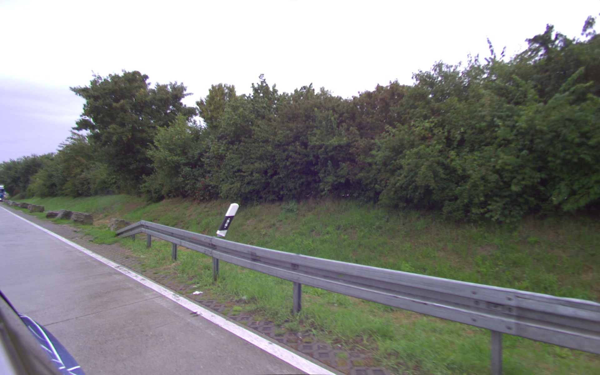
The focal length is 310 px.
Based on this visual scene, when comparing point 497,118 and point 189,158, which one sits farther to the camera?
point 189,158

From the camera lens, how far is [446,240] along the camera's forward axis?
590 cm

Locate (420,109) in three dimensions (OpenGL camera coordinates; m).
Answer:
(2.72, 1.62, -6.79)

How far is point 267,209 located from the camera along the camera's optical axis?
34.4ft

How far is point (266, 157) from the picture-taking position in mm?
10787

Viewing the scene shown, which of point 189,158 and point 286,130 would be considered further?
point 189,158

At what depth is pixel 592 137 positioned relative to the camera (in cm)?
484

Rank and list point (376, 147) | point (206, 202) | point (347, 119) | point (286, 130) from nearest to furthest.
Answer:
point (376, 147)
point (347, 119)
point (286, 130)
point (206, 202)

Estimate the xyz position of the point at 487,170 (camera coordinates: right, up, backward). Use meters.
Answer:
(3.35, 0.26, -5.44)

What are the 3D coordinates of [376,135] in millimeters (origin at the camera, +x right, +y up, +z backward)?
(2095, 1283, -8084)

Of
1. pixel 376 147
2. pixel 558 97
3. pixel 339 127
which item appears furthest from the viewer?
pixel 339 127

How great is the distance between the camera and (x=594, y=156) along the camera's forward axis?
503 cm

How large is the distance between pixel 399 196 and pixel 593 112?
352 cm

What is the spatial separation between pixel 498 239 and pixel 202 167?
13280mm

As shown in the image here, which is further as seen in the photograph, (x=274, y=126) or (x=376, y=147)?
(x=274, y=126)

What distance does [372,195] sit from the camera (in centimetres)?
839

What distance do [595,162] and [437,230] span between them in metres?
2.65

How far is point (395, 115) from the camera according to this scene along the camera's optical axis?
781 cm

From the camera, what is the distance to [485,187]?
5463 mm

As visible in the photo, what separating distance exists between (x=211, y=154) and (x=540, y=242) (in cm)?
1129

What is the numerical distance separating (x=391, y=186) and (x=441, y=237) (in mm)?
1580

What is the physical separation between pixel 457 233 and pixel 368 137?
3978 millimetres

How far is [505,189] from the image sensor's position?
18.5 ft
